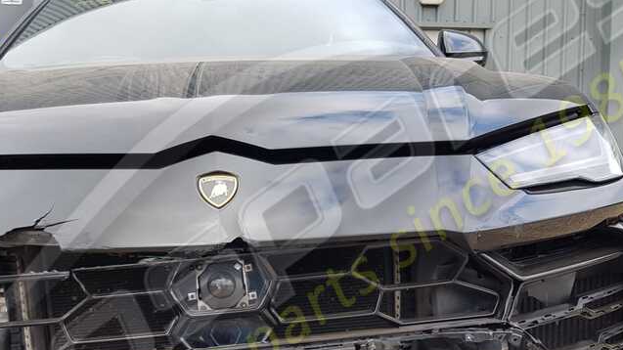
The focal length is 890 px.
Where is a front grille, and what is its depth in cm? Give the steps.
Position in the image: (264, 305)
Edge pixels: (35, 315), (500, 280)
Apparent size = sqrt((500 - 35)^2 + (315 - 280)^2) = 466 px
True size ≈ 97.9 cm
Depth = focal length * true size / apparent size = 890 * 97.9 / 466 = 187.0 cm
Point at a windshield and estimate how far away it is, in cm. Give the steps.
Position in the image: (224, 27)
Edge pixels: (4, 54), (401, 21)
Apparent size = sqrt((401 - 4)^2 + (54 - 21)^2) = 398 px
True size ≈ 136.4 cm
Depth = focal length * true size / apparent size = 890 * 136.4 / 398 = 305.0 cm
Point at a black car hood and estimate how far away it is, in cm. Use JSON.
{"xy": [192, 134], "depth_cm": 185.4}
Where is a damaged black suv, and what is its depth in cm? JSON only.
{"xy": [241, 262], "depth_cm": 184.8}
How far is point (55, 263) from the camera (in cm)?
181.9
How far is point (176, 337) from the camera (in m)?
1.84
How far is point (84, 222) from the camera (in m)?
1.80
